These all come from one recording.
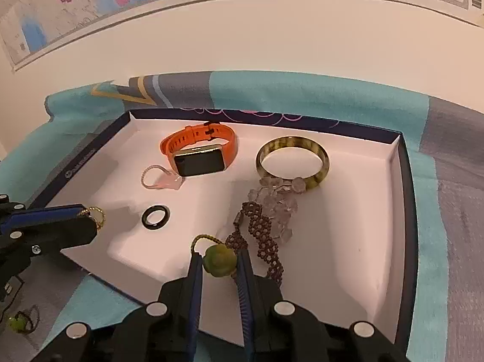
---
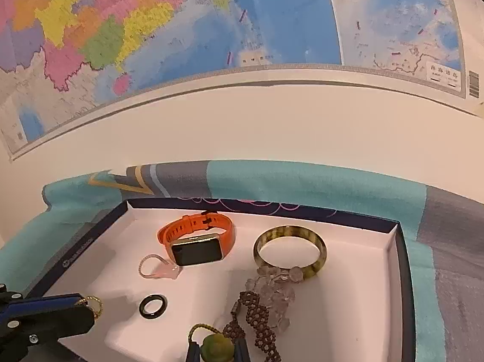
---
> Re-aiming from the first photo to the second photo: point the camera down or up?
Up
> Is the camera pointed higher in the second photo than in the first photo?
Yes
